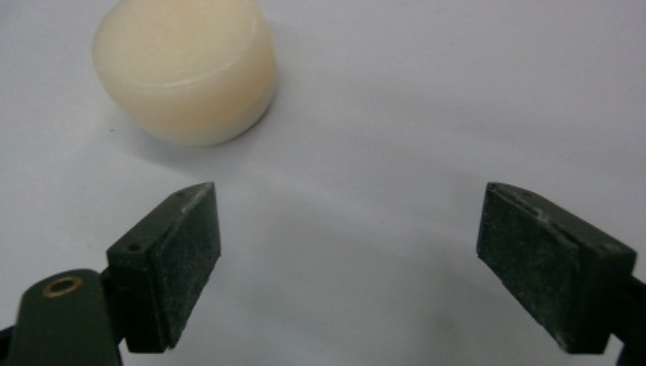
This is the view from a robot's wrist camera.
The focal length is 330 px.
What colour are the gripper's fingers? The gripper's fingers are black.
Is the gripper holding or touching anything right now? No, nothing.
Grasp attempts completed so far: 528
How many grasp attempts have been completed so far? 528 grasp attempts
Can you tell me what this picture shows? A rounded, cream-coloured object with a flattish top sits on a plain pale surface, beyond the two open dark fingers of a gripper.
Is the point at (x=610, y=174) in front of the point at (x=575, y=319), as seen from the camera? no
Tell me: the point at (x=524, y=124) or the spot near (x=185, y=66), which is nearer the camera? the spot near (x=185, y=66)
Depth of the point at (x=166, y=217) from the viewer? 0.073 meters
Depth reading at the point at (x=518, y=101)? 0.137 meters
